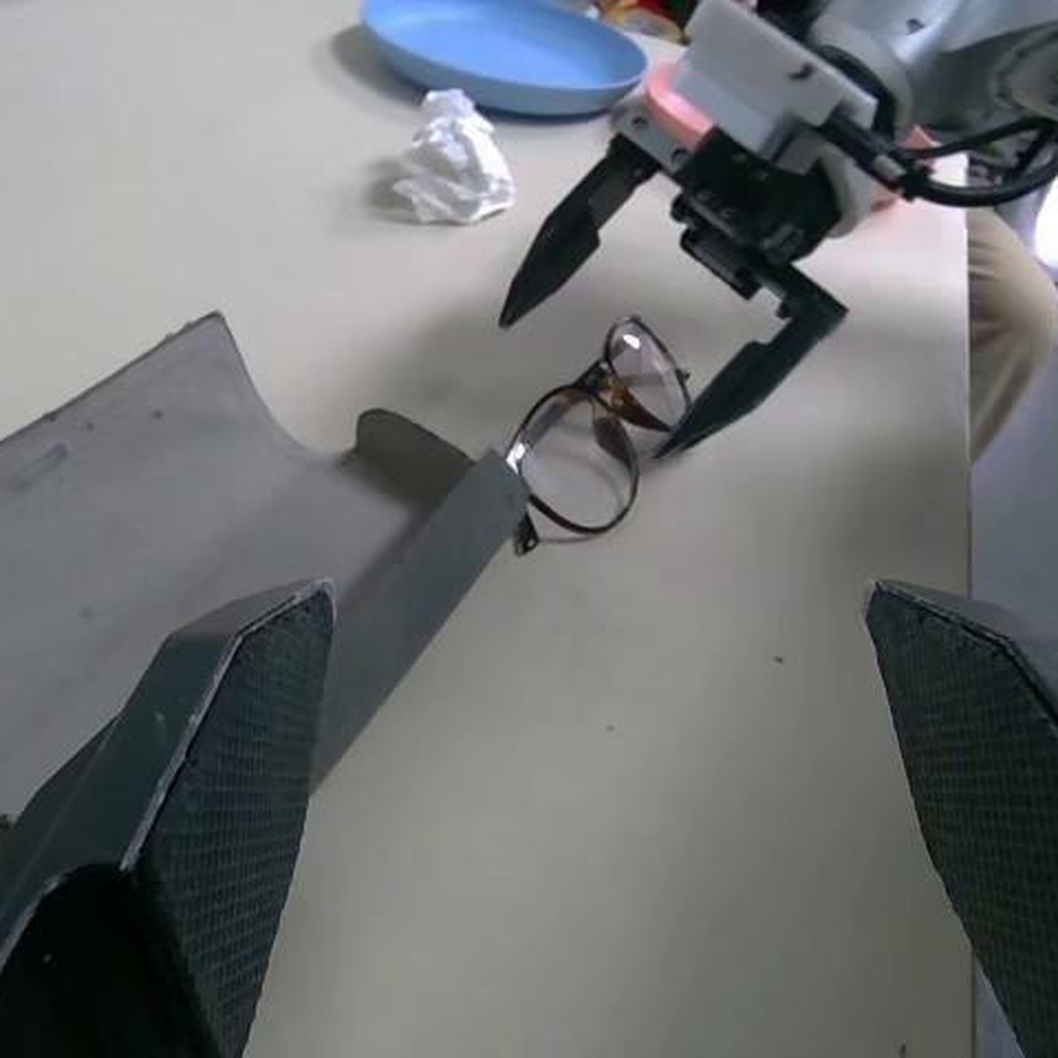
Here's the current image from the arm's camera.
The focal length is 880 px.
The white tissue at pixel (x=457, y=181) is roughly 4.5 cm across.
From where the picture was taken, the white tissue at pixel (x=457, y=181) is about 41.1 cm away.
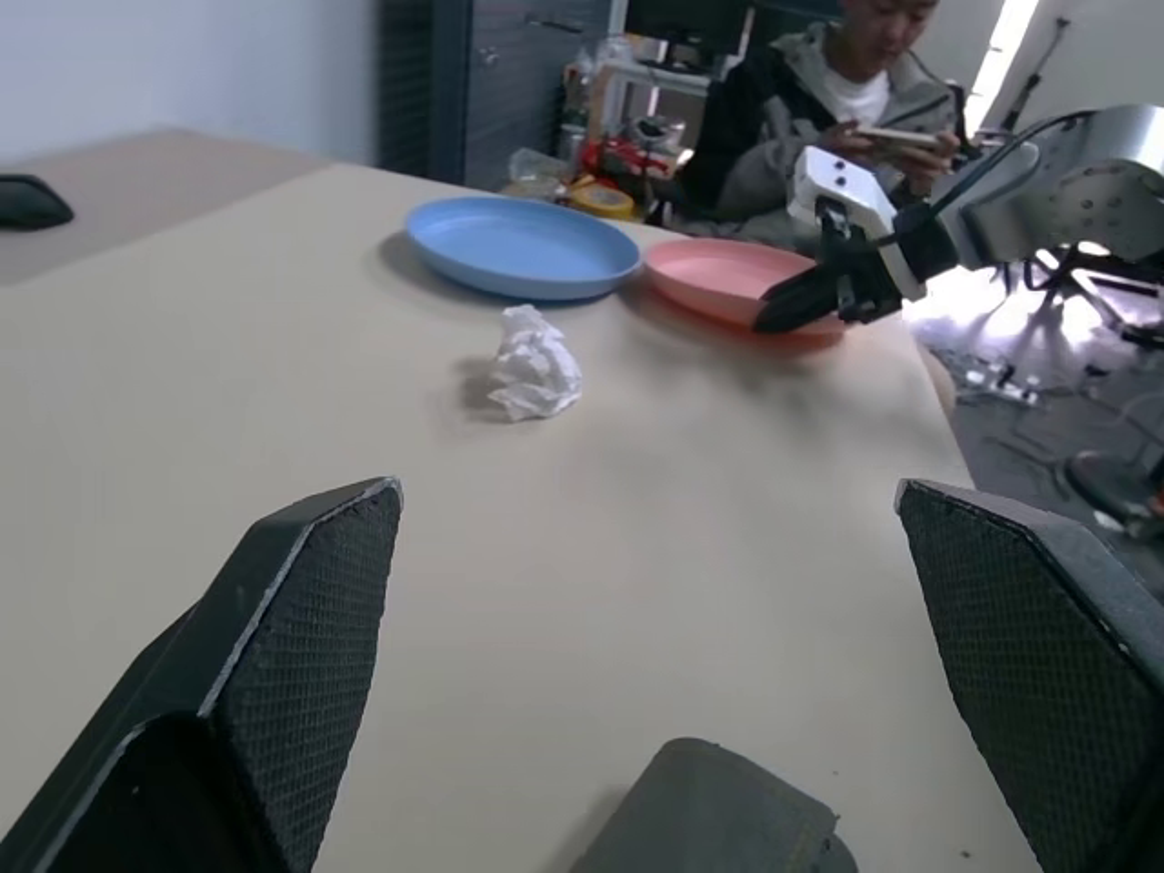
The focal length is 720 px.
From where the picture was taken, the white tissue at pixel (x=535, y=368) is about 38.7 cm away.
